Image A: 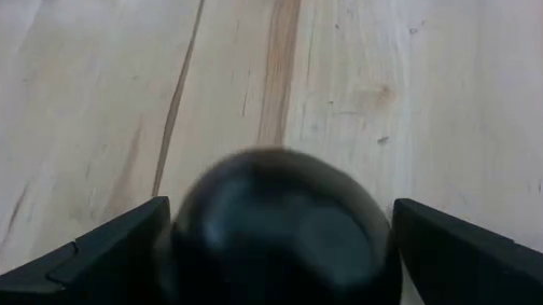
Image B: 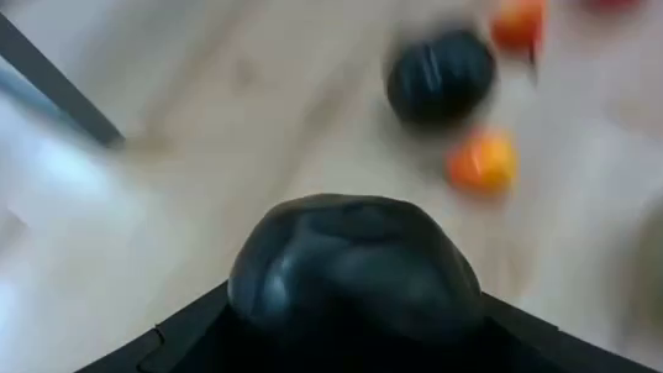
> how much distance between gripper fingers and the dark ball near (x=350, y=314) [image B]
Estimated at 3.8 centimeters.
